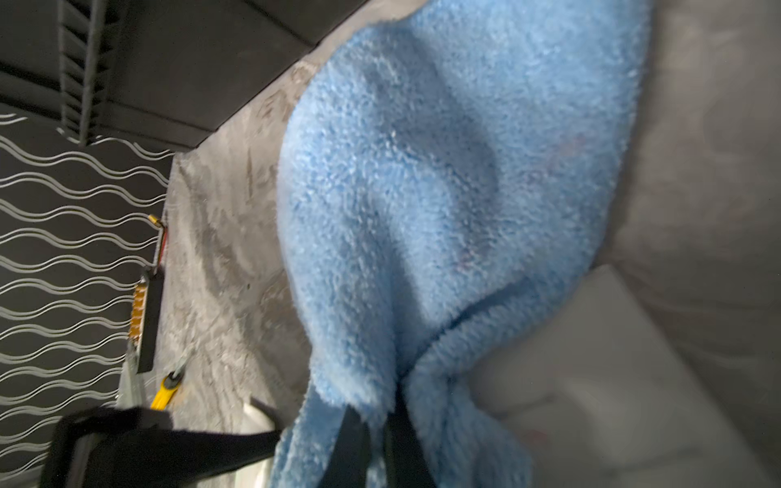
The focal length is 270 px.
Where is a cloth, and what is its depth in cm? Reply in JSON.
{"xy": [459, 127], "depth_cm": 8.9}
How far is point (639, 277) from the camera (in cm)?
7.3
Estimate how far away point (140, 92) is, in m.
0.237
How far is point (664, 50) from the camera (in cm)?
6.9
